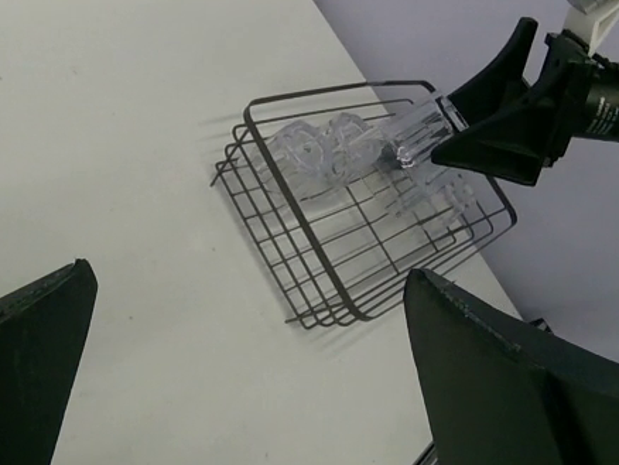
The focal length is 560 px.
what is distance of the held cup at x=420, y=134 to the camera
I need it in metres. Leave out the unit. 0.480
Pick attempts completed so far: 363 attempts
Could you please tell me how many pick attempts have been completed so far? 363 attempts
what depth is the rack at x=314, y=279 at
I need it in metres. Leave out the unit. 0.601
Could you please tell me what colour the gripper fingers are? Black
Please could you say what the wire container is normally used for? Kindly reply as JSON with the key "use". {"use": "holding or storing items"}
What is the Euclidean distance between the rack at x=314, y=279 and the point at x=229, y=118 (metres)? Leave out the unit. 0.243
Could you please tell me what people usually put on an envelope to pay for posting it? A postage stamp
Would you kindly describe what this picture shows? A dark wire basket holding clear, see-through items sits on a pale surface, with a black gripper reaching in from the upper right and more dark gripper fingers in the foreground.
